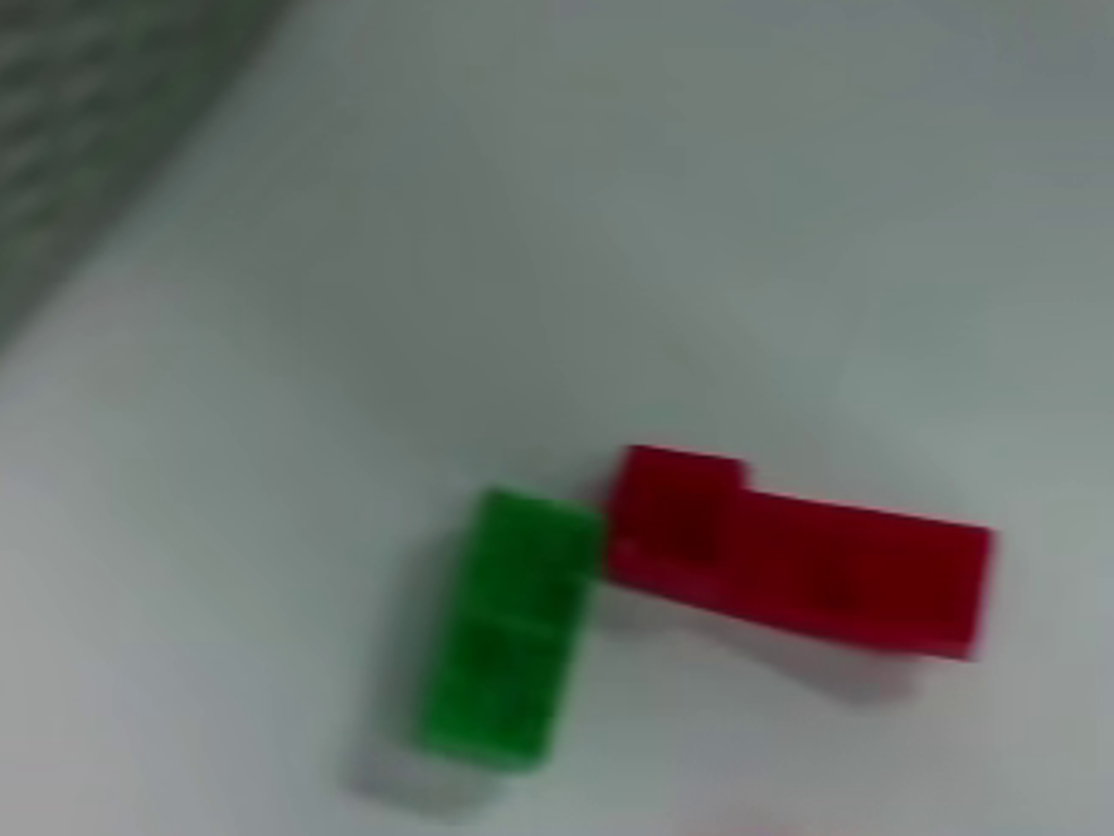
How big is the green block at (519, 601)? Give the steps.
Physical size ≈ 3.3 cm
Opposite edges: (477, 764), (546, 501)
Apparent size = sqrt((546 - 477)^2 + (764 - 501)^2) = 272 px
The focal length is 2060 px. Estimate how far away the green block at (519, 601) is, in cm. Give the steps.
Depth = focal length * physical size / apparent size = 2060 * 3.3 / 272 = 25.0 cm
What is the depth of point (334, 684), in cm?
25.0
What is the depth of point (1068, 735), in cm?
26.5
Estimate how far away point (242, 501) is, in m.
0.256
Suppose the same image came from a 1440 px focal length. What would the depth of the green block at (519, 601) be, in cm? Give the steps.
Depth = focal length * physical size / apparent size = 1440 * 3.3 / 272 = 17.5 cm
